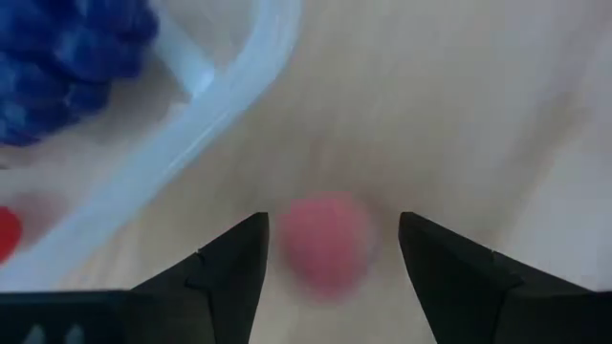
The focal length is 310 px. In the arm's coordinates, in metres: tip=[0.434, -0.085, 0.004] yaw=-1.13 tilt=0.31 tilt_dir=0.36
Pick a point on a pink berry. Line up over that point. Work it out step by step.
Pink berry: pixel (325, 242)
Going straight down, the gripper lands at: (333, 222)
Offset right in the image ≈ -0.003 m
Offset up in the image ≈ -0.007 m
Image right, in the arm's axes = (cos(yaw), sin(yaw)) = (cos(-1.13), sin(-1.13)) = (0.427, -0.904)
Image up, in the arm's axes = (-sin(yaw), cos(yaw)) = (0.904, 0.427)
Move = offset right × image right + offset up × image up = -0.003 × (0.427, -0.904) + (-0.007) × (0.904, 0.427) = (-0.008, 0.000) m
New position = tip + move = (0.434, -0.085) + (-0.008, 0.000) = (0.426, -0.085) m
Distance to move = √((-0.008)² + 0.000²) = 0.008 m
Lined up before the move (within 0.02 m)? 0.008 < 0.02, so yes
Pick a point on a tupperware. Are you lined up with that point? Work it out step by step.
Tupperware: pixel (207, 129)
Going straight down, the gripper lands at: (333, 222)
Offset right in the image ≈ -0.049 m
Offset up in the image ≈ 0.037 m
Image right, in the arm's axes = (cos(yaw), sin(yaw)) = (cos(-1.13), sin(-1.13)) = (0.427, -0.904)
Image up, in the arm's axes = (-sin(yaw), cos(yaw)) = (0.904, 0.427)
Move = offset right × image right + offset up × image up = -0.049 × (0.427, -0.904) + 0.037 × (0.904, 0.427) = (0.013, 0.060) m
New position = tip + move = (0.434, -0.085) + (0.013, 0.060) = (0.447, -0.025) m
Distance to move = √(0.013² + 0.060²) = 0.061 m
Lined up (within 0.02 m)? 0.061 ≥ 0.02, so no
